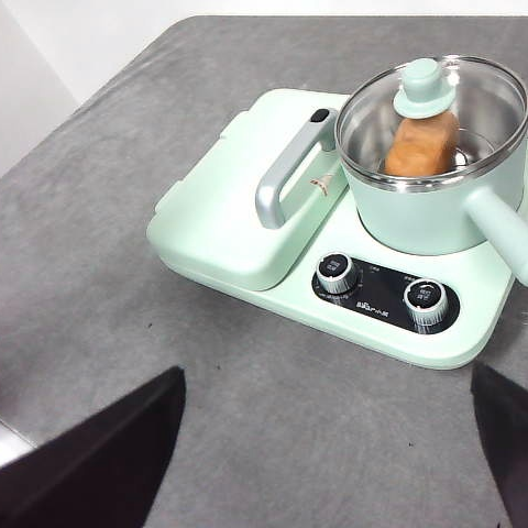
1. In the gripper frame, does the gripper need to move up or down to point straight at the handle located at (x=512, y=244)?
down
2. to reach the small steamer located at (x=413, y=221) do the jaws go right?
yes
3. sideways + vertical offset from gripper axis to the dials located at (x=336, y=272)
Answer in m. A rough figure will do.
right: 0.01 m, down: 0.09 m
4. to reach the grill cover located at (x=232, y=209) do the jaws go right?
no
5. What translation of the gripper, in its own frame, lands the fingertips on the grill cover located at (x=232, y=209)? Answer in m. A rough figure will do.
left: 0.09 m, down: 0.06 m, forward: 0.37 m
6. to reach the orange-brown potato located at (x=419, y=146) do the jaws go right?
yes
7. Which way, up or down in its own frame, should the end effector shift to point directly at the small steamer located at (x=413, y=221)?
down
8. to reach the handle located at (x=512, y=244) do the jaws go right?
yes
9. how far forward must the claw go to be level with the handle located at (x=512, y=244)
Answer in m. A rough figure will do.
0.22 m
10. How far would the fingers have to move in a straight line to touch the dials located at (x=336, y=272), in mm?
300 mm
